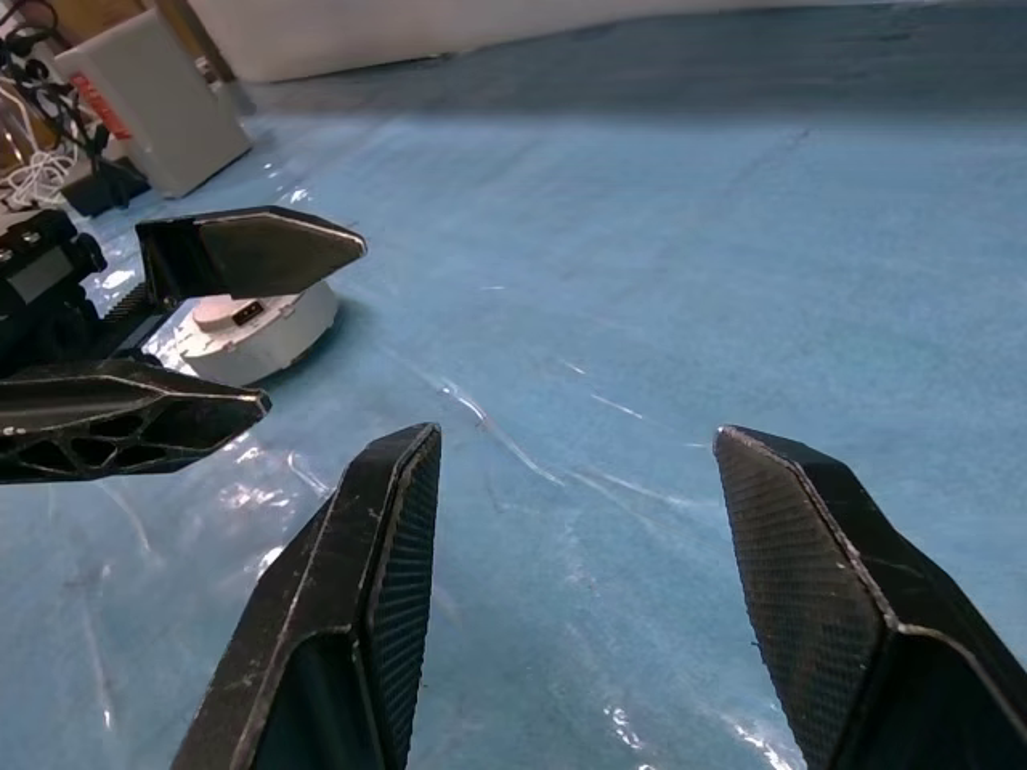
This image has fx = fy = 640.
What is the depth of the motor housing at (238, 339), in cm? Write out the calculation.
True size ≈ 8.4 cm
Opposite edges: (175, 348), (331, 326)
Apparent size = √((331 - 175)² + (348 - 326)²) = 158 px
Distance = focal length × true size / apparent size = 640 × 8.4 / 158 = 34.0 cm
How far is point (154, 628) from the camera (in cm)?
24.3
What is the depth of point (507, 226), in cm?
39.2
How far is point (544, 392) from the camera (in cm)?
26.3
